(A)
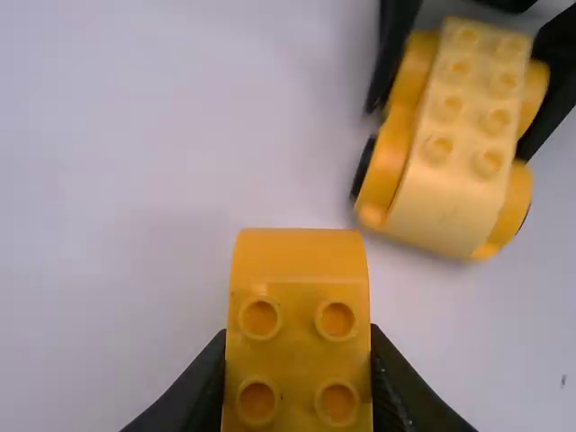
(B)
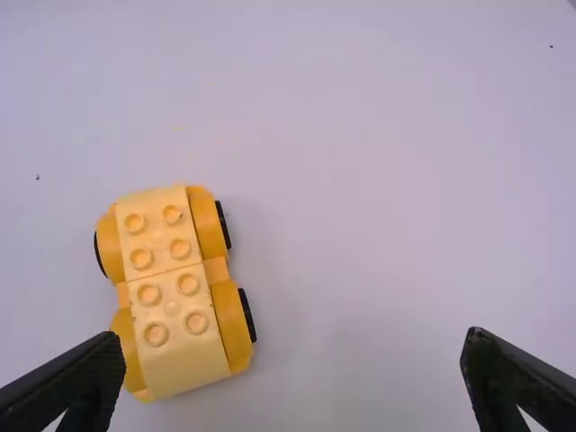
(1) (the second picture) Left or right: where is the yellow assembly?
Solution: left
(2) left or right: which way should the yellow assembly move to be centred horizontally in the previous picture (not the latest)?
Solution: left
